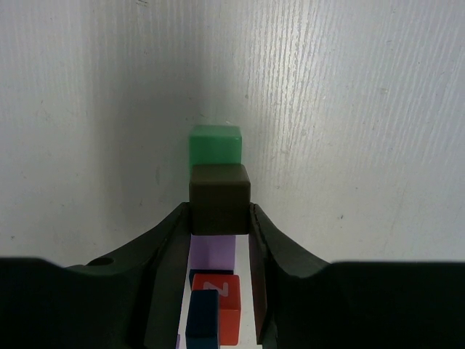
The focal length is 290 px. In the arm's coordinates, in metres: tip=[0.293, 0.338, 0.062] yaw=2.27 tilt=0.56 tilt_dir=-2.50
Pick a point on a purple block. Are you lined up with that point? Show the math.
Purple block: pixel (212, 253)
Going straight down, the gripper lands at: (220, 210)
Offset right in the image ≈ -0.005 m
Offset up in the image ≈ -0.039 m
Image right, in the arm's axes = (cos(yaw), sin(yaw)) = (cos(2.27), sin(2.27)) = (-0.644, 0.765)
Image up, in the arm's axes = (-sin(yaw), cos(yaw)) = (-0.765, -0.644)
Move = offset right · image right + offset up · image up = -0.005 · (-0.644, 0.765) + (-0.039) · (-0.765, -0.644) = (0.033, 0.021) m
Target = tip + move = (0.293, 0.338) + (0.033, 0.021) = (0.326, 0.359) m
Length of the move = √(0.033² + 0.021²) = 0.039 m
Lined up (within 0.02 m)? 0.039 ≥ 0.02, so no
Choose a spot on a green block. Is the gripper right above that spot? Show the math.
Green block: pixel (215, 146)
Going straight down, the gripper lands at: (220, 210)
Offset right in the image ≈ -0.003 m
Offset up in the image ≈ 0.030 m
Image right, in the arm's axes = (cos(yaw), sin(yaw)) = (cos(2.27), sin(2.27)) = (-0.644, 0.765)
Image up, in the arm's axes = (-sin(yaw), cos(yaw)) = (-0.765, -0.644)
Move = offset right · image right + offset up · image up = -0.003 · (-0.644, 0.765) + 0.030 · (-0.765, -0.644) = (-0.021, -0.022) m
Target = tip + move = (0.293, 0.338) + (-0.021, -0.022) = (0.272, 0.316) m
Length of the move = √((-0.021)² + (-0.022)²) = 0.030 m
Lined up (within 0.02 m)? 0.030 ≥ 0.02, so no
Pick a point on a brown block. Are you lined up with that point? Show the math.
Brown block: pixel (221, 198)
Going straight down, the gripper lands at: (220, 210)
Offset right in the image ≈ 0.001 m
Offset up in the image ≈ 0.010 m
Image right, in the arm's axes = (cos(yaw), sin(yaw)) = (cos(2.27), sin(2.27)) = (-0.644, 0.765)
Image up, in the arm's axes = (-sin(yaw), cos(yaw)) = (-0.765, -0.644)
Move = offset right · image right + offset up · image up = 0.001 · (-0.644, 0.765) + 0.010 · (-0.765, -0.644) = (-0.008, -0.006) m
Target = tip + move = (0.293, 0.338) + (-0.008, -0.006) = (0.285, 0.332) m
Length of the move = √((-0.008)² + (-0.006)²) = 0.010 m
Lined up (within 0.02 m)? 0.010 < 0.02, so yes
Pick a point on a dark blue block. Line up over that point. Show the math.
Dark blue block: pixel (203, 320)
Going straight down, the gripper lands at: (220, 210)
Offset right in the image ≈ -0.008 m
Offset up in the image ≈ -0.042 m
Image right, in the arm's axes = (cos(yaw), sin(yaw)) = (cos(2.27), sin(2.27)) = (-0.644, 0.765)
Image up, in the arm's axes = (-sin(yaw), cos(yaw)) = (-0.765, -0.644)
Move = offset right · image right + offset up · image up = -0.008 · (-0.644, 0.765) + (-0.042) · (-0.765, -0.644) = (0.037, 0.021) m
Target = tip + move = (0.293, 0.338) + (0.037, 0.021) = (0.330, 0.359) m
Length of the move = √(0.037² + 0.021²) = 0.043 m
Lined up to begin with (within 0.02 m)? 0.043 ≥ 0.02, so no
